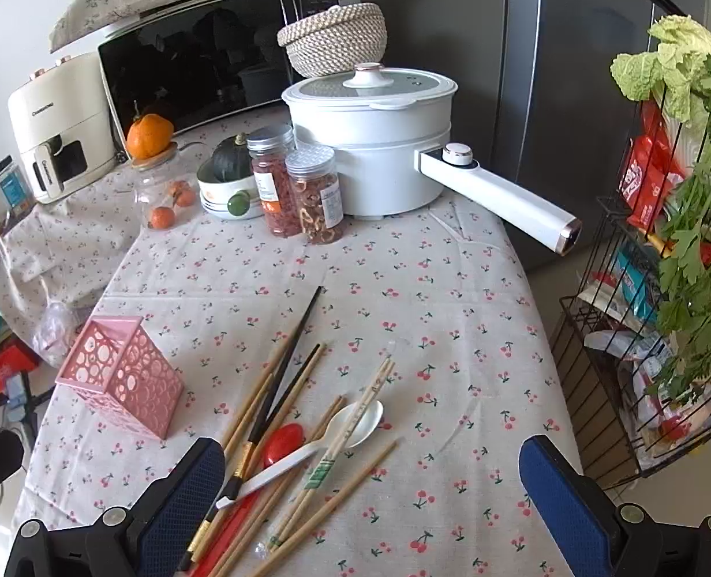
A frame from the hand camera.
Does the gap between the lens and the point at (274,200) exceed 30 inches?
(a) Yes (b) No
b
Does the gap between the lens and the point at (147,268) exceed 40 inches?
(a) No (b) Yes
a
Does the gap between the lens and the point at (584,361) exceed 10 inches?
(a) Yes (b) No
a
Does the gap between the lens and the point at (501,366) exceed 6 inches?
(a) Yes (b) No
a
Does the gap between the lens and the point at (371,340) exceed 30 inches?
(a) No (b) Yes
a
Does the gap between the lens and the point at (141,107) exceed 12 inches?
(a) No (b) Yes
b
